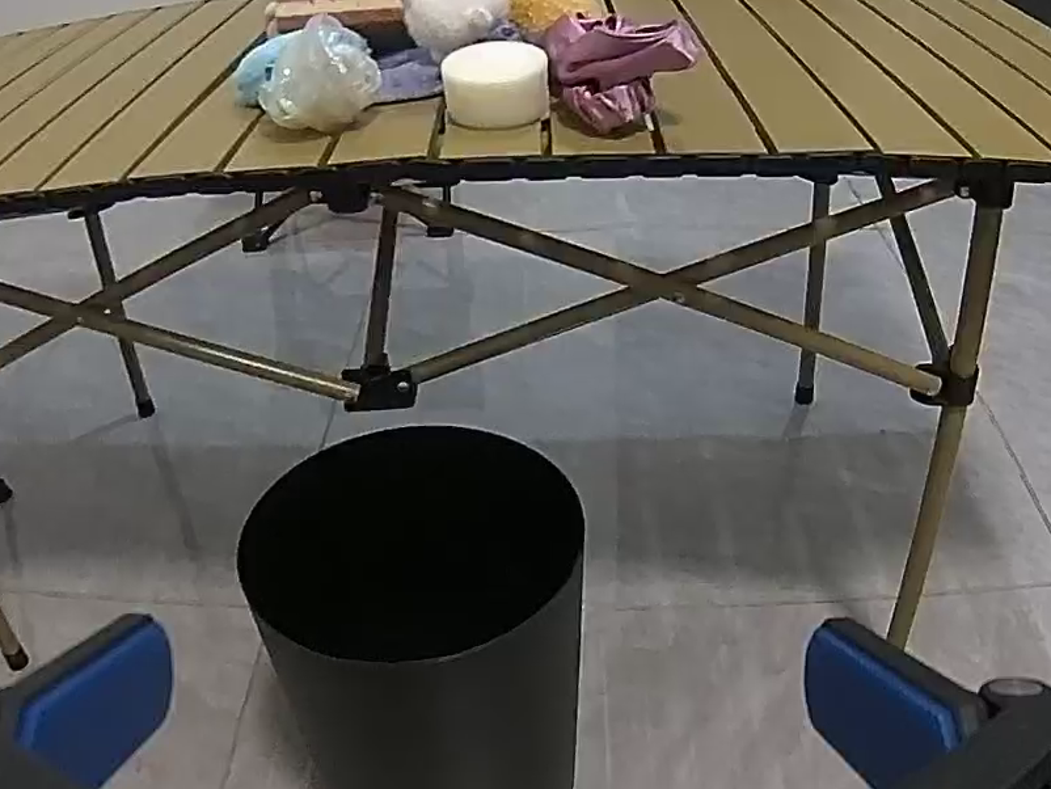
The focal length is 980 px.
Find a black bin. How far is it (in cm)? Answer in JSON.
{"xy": [412, 570], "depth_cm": 75.0}
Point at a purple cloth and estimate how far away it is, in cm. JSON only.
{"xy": [602, 62], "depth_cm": 50.1}
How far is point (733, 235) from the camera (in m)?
1.52
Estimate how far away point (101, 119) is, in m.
0.63
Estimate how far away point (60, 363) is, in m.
1.34
